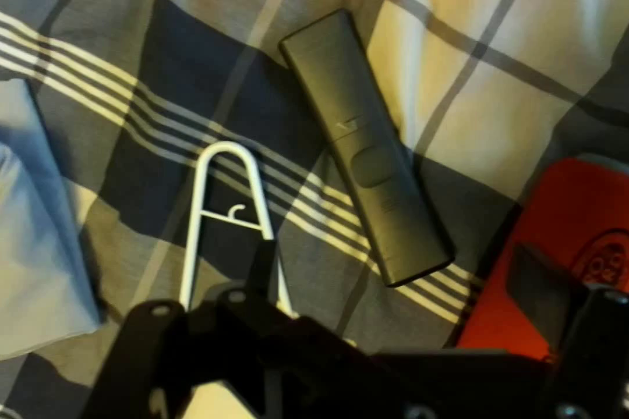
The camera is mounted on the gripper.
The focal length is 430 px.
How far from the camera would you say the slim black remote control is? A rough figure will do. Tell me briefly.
Somewhere near 0.29 m.
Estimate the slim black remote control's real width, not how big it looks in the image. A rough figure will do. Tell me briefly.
Approximately 0.04 m.
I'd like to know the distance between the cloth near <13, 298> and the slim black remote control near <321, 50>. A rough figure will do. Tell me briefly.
It comes to 0.29 m.
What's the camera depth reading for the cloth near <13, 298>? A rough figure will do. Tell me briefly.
The camera is 0.31 m from the cloth near <13, 298>.
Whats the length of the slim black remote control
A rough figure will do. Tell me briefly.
About 0.19 m.
